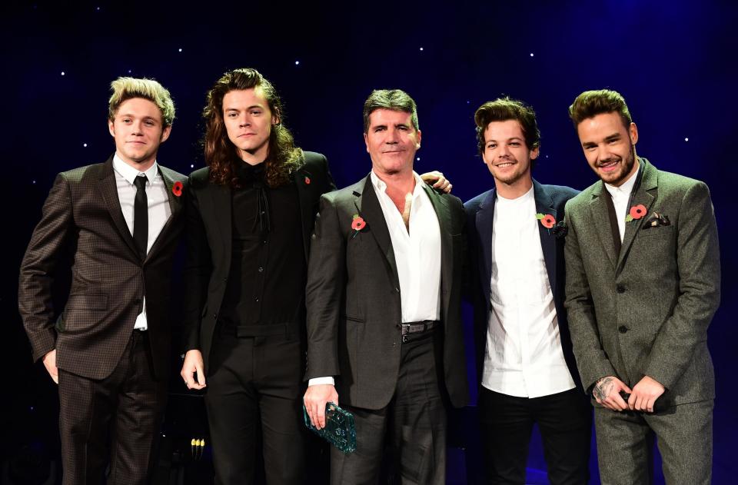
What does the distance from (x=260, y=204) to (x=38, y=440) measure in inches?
86.9

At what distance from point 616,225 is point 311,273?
129cm

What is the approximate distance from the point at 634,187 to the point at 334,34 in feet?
7.34

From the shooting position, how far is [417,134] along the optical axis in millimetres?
2955

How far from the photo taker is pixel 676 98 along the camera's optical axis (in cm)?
380

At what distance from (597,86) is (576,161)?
18.0 inches

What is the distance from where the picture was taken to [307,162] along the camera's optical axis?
124 inches

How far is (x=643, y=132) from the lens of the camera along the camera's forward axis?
386cm

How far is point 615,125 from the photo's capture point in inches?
105

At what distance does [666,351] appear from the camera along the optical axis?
2453 millimetres

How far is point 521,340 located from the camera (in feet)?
9.14

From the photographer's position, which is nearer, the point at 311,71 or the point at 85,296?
the point at 85,296

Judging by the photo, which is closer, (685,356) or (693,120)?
(685,356)

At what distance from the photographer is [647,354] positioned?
8.34ft

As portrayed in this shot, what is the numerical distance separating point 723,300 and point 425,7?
2546mm

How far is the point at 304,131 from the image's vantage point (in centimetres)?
409

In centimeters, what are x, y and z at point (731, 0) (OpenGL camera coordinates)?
(210, 140, -373)

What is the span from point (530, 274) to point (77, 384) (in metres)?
2.01

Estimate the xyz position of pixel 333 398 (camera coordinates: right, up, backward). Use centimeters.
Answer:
(-15, -64, -263)

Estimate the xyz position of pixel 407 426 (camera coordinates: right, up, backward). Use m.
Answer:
(0.16, -0.77, -2.70)

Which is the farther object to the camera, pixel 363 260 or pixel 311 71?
pixel 311 71
